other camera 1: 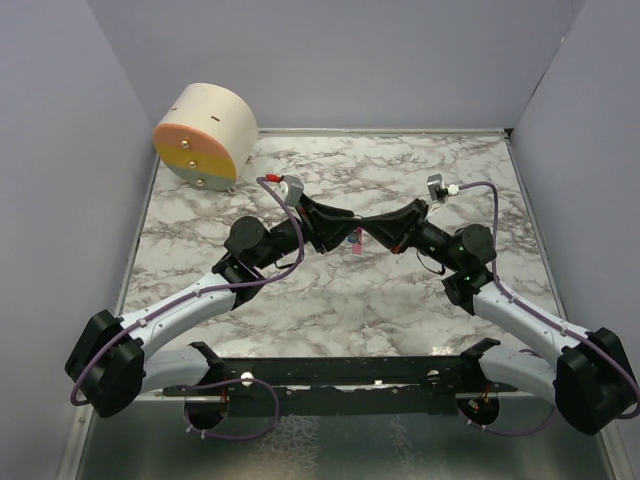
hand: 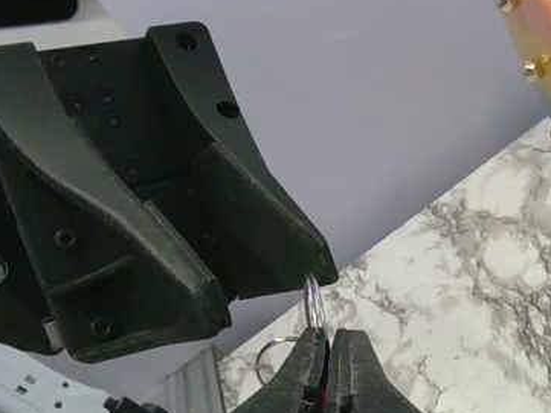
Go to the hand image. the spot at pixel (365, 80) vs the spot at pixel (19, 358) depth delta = 10.5 in
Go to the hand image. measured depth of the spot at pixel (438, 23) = 29.9 in
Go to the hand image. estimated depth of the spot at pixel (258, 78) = 29.3 in
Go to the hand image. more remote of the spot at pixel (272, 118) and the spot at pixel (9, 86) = the spot at pixel (272, 118)
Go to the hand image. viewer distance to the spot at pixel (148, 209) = 6.5 in
